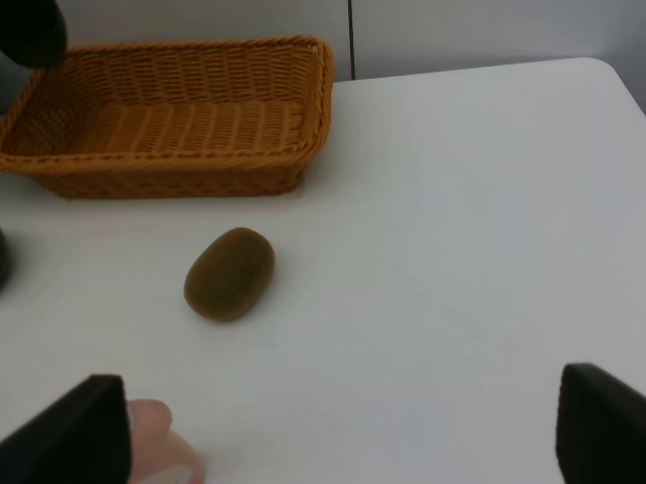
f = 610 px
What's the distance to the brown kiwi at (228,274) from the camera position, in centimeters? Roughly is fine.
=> It's roughly 45 cm from the lens.
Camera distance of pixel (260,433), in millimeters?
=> Close to 403 mm.
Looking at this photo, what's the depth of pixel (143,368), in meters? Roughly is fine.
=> Pixel (143,368) sits about 0.44 m away.
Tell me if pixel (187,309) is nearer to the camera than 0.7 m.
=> Yes
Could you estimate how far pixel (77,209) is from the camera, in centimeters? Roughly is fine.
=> Close to 57 cm.
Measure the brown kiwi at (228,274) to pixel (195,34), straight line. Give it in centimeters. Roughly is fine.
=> approx 33 cm
